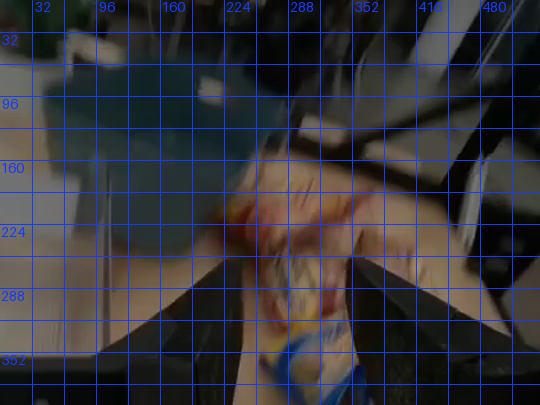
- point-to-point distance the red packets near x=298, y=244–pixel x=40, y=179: 24.1 centimetres.
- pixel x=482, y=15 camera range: 421.4 centimetres.
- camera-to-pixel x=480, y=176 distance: 73.4 centimetres.
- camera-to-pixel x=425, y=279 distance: 47.1 centimetres.
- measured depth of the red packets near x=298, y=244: 43.2 centimetres.
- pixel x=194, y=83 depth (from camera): 56.9 centimetres.
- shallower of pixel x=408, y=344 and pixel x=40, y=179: Pixel x=408, y=344.
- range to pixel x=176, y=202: 37.8 centimetres.
